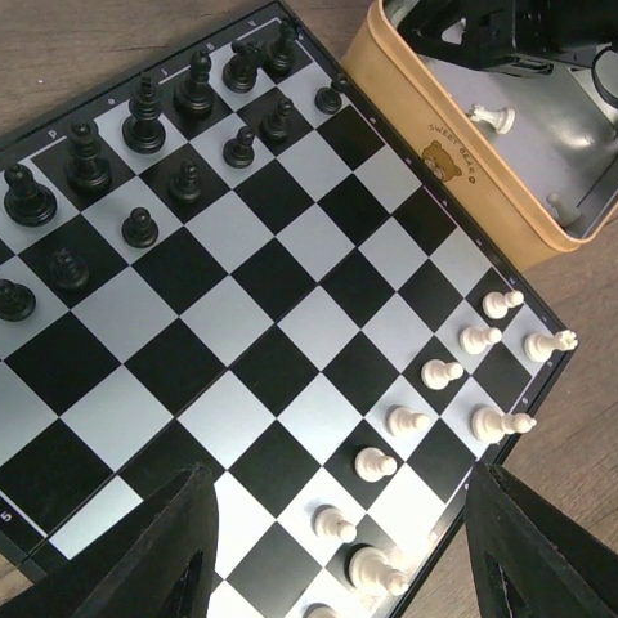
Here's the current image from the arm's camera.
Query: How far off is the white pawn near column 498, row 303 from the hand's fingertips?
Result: 22.1 cm
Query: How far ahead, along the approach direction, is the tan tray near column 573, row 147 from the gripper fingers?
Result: 32.7 cm
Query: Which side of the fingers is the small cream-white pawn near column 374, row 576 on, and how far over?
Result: right by 1.4 cm
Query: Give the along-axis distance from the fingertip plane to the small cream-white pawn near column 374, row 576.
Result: 8.1 cm
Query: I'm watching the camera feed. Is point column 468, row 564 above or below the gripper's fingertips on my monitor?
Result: below
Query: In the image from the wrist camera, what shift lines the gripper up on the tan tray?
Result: right by 17.7 cm, up by 2.6 cm
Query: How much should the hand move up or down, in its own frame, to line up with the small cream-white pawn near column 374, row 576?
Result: down by 12.7 cm
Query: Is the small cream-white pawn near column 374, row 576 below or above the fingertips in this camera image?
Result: below
